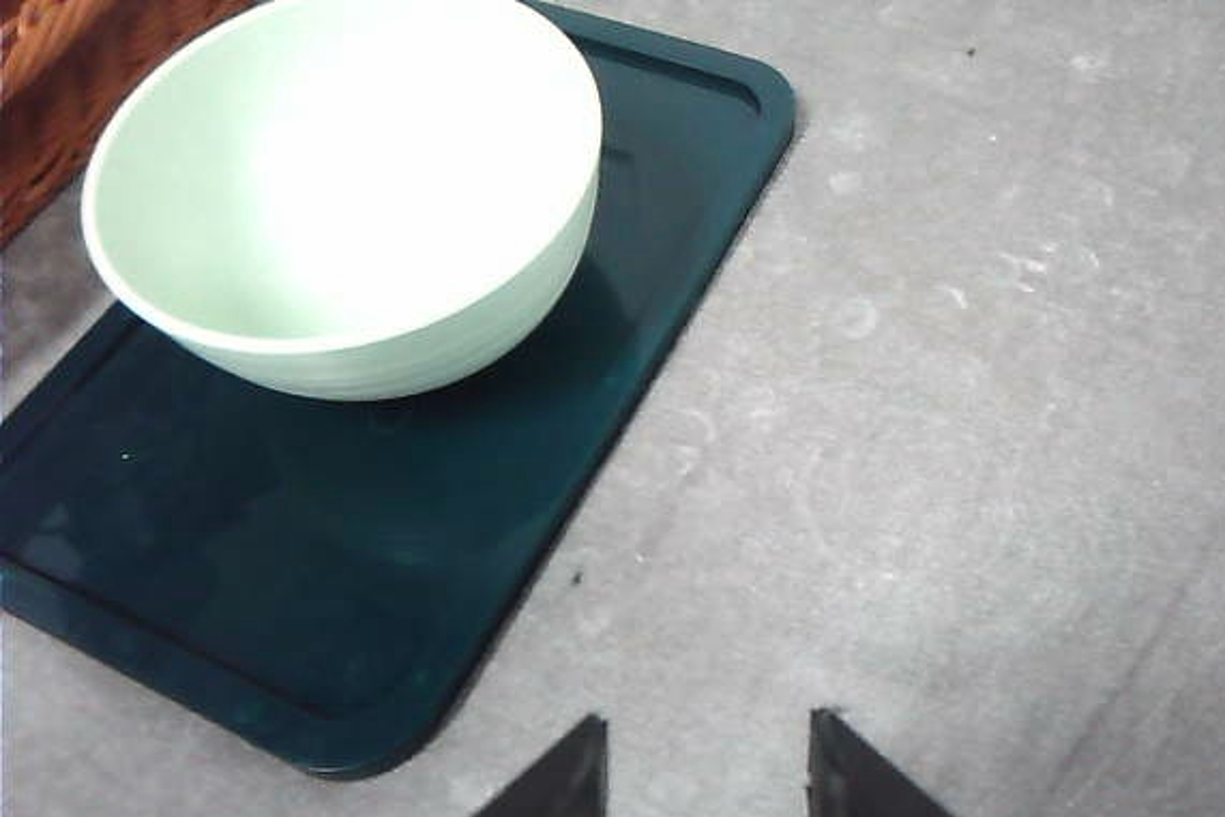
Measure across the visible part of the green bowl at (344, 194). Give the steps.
Real span ≈ 12.2 cm
Edge pixels: (82, 200), (595, 200)
Apparent span = 595 − 82 = 513 px
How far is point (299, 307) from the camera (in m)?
0.28
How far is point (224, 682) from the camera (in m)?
0.24
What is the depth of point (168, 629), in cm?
25.2
